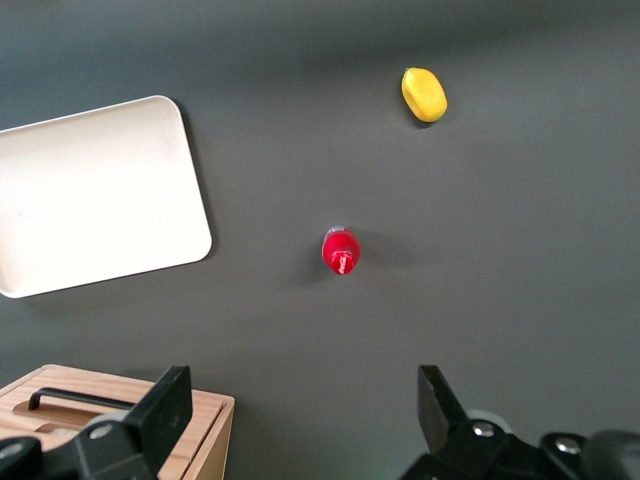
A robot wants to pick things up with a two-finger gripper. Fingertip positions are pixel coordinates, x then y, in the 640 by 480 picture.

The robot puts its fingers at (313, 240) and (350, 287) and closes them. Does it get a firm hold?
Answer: Yes

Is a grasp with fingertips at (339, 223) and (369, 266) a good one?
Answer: No

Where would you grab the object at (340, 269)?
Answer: [[326, 235], [358, 277]]

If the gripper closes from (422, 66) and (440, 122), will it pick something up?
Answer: Yes

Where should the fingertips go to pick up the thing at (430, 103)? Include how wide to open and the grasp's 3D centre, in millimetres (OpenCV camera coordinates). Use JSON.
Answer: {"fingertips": [[397, 113], [446, 81]], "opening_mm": 89, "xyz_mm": [149, -220, 591]}

